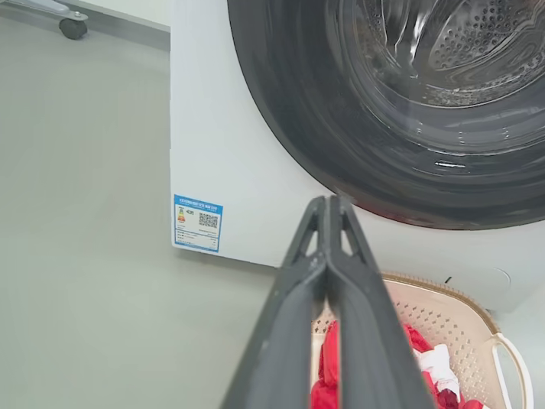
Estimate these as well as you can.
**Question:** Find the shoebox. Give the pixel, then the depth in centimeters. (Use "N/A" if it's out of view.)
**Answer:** N/A

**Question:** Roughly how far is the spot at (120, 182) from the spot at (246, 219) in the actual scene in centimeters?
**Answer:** 31.9 centimeters

